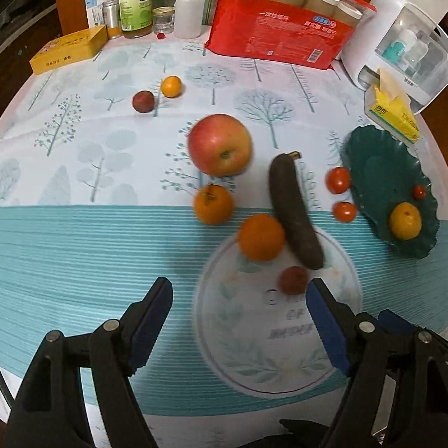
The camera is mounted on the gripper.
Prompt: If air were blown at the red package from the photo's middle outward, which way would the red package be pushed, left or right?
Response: right

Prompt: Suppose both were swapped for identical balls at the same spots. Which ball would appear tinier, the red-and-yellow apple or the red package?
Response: the red package

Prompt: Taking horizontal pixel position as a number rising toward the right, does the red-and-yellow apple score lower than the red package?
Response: yes

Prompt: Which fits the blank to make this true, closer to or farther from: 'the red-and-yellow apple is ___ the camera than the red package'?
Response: closer to

